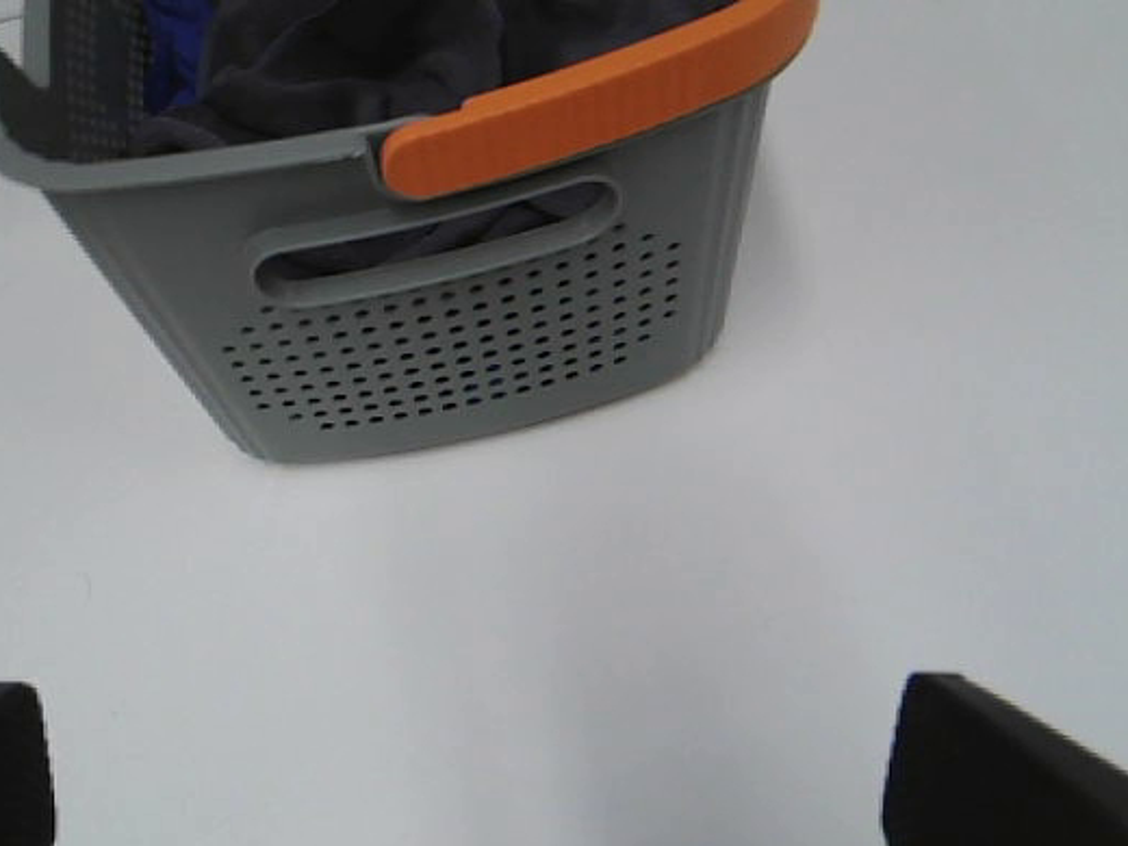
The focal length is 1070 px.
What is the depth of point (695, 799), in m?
0.389
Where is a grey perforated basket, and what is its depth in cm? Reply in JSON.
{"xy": [556, 319], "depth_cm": 39.8}
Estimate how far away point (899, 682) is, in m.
0.397
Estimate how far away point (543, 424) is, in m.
0.471
